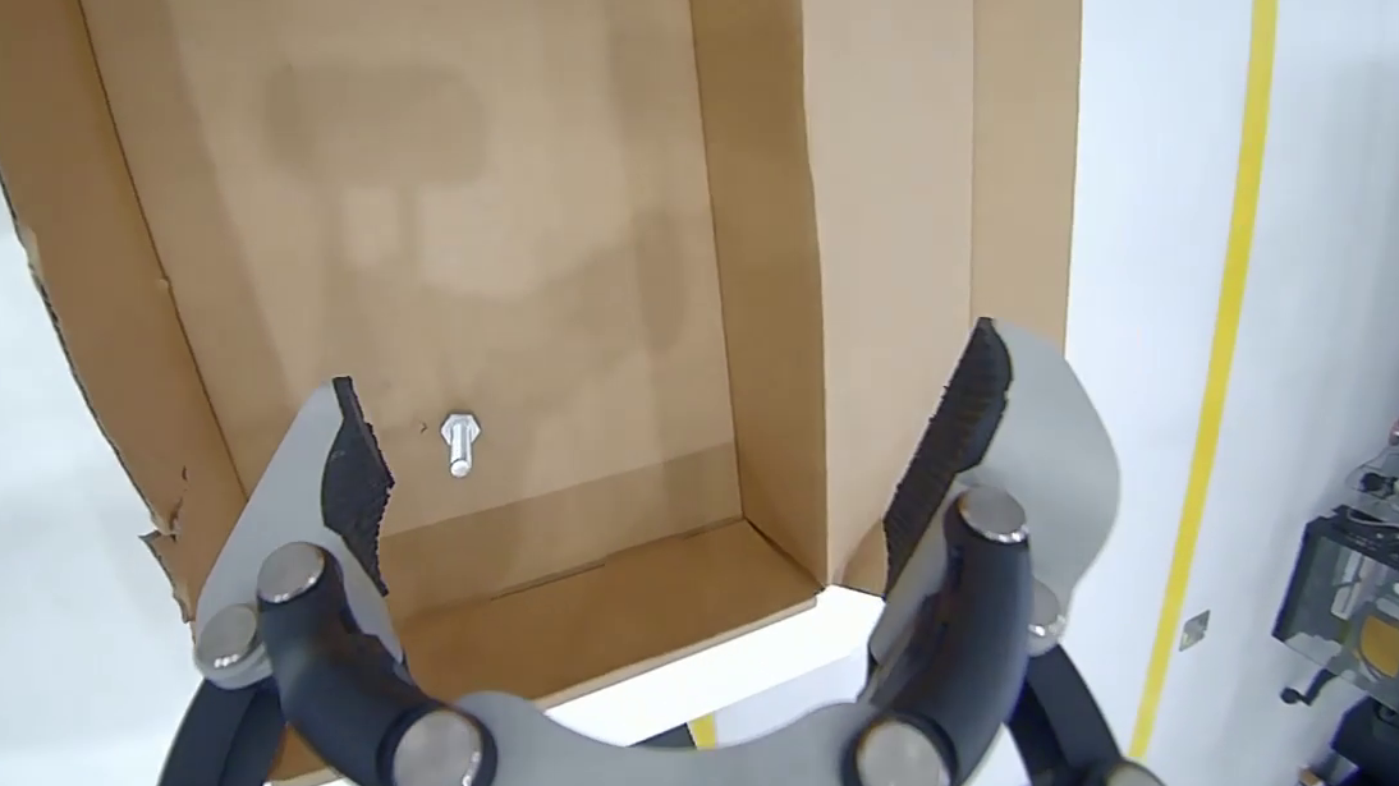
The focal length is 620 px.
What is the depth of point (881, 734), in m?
0.057
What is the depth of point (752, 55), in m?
0.213
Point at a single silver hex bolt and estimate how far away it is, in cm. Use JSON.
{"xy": [457, 442], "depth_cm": 24.7}
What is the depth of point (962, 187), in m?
0.336
